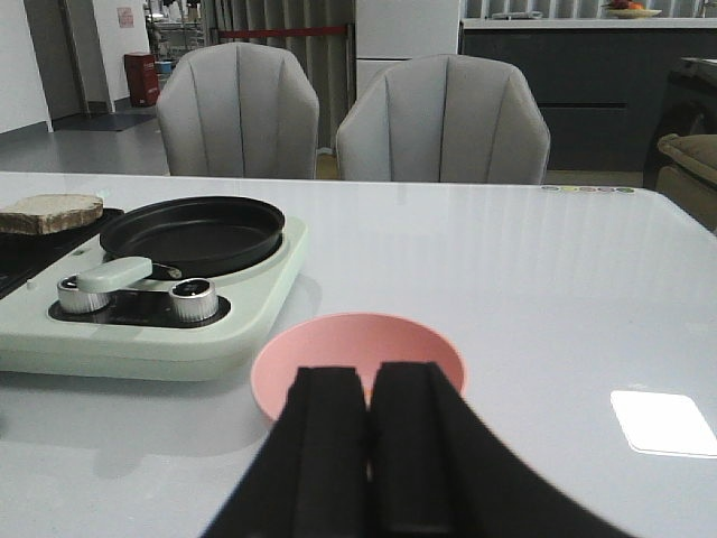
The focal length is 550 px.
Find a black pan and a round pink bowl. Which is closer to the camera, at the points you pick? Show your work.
Black pan: at (207, 235), depth ≈ 54.6 cm
Round pink bowl: at (362, 341), depth ≈ 39.0 cm
Comparison: 39.0 < 54.6
Closer to the camera: round pink bowl
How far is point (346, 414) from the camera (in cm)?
9.7
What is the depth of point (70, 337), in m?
0.378
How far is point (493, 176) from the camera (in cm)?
127.6
